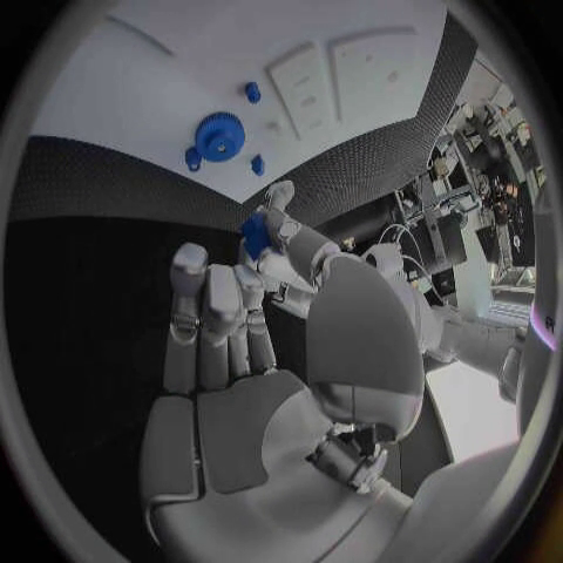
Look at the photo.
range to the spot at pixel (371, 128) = 19 centimeters
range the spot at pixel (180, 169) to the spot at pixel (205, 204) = 11 centimeters
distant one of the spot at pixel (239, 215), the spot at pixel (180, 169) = the spot at pixel (239, 215)
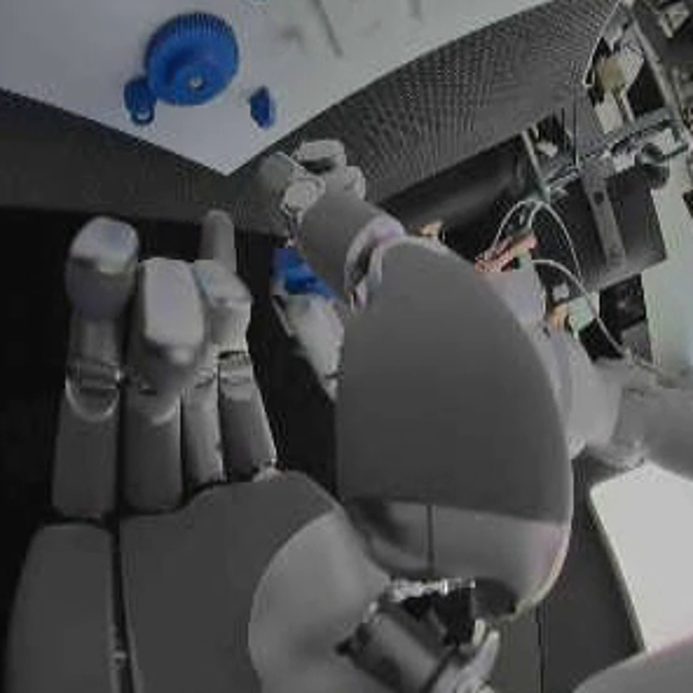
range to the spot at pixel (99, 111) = 14 centimeters
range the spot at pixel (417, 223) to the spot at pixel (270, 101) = 133 centimeters
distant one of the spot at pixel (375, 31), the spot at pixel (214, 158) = the spot at pixel (214, 158)
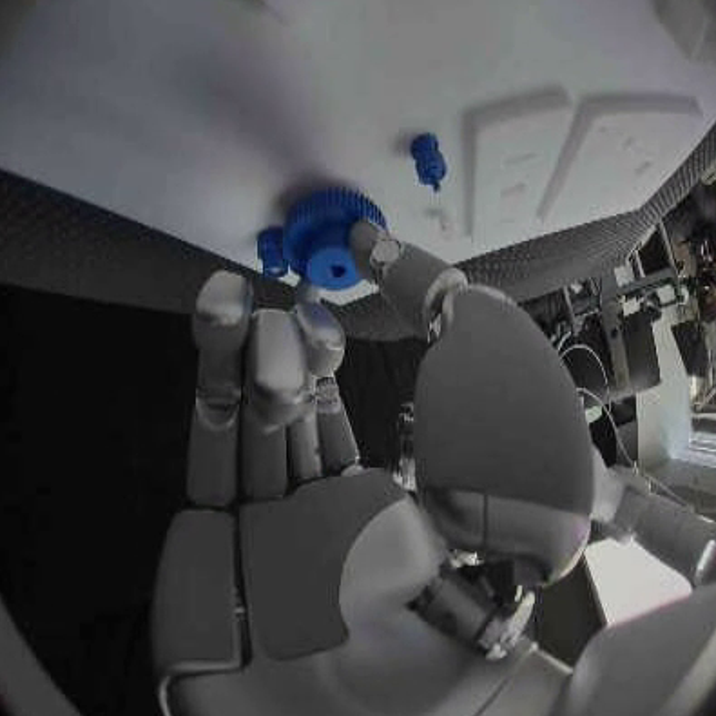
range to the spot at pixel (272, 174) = 10 centimeters
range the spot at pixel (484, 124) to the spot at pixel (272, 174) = 10 centimeters
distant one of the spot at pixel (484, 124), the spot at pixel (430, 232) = the spot at pixel (430, 232)
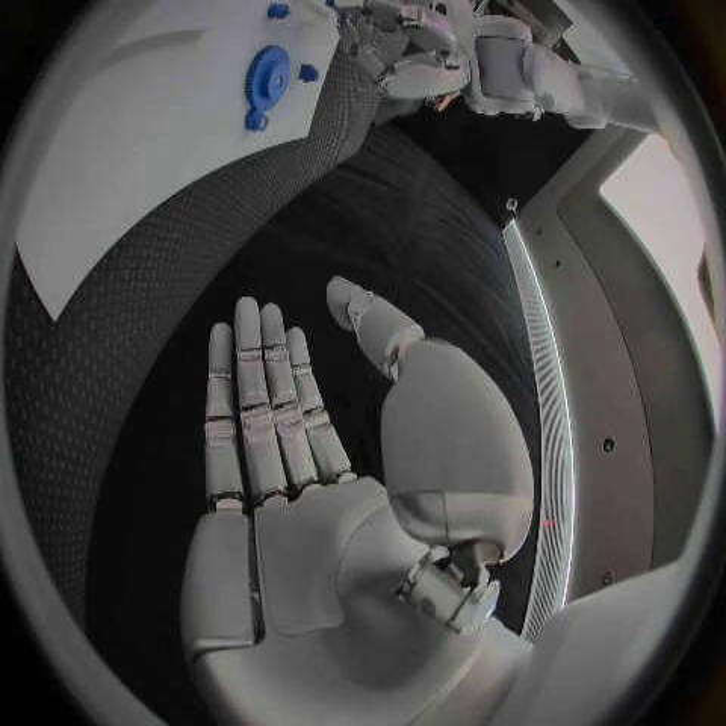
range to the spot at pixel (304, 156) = 31 centimeters
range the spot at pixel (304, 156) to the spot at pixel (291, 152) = 6 centimeters
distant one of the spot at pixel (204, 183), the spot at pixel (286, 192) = the spot at pixel (286, 192)
